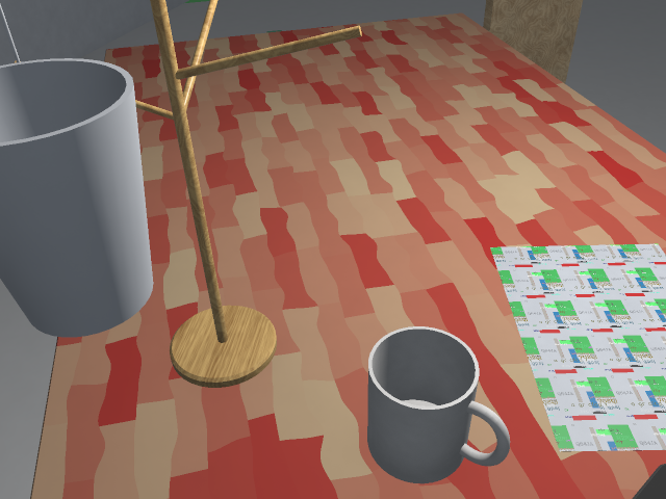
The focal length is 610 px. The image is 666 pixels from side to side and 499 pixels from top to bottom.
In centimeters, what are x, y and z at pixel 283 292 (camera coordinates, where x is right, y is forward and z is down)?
(-5.8, 70.9, 5.0)

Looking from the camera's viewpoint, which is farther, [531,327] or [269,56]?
[531,327]

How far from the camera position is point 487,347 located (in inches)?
24.83

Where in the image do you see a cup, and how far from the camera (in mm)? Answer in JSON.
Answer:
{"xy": [72, 195], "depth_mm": 239}

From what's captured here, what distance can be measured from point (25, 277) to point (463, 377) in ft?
1.201

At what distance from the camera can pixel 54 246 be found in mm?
250

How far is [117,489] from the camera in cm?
51.3

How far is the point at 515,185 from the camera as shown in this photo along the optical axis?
0.884 metres

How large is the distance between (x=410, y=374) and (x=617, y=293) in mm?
296

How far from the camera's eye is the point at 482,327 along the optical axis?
2.145ft

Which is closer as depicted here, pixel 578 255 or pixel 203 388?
pixel 203 388

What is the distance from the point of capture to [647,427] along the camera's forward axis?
54.7cm

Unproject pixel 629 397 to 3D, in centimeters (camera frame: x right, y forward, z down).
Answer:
(28.0, 57.5, 14.0)

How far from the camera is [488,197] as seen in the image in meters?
0.861

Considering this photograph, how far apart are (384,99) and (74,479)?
84.7 centimetres

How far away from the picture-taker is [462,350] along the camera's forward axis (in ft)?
1.657

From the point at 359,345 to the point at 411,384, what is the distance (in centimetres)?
9.2

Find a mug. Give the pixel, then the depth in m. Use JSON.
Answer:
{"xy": [426, 382], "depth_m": 0.557}

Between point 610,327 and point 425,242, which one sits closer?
point 610,327
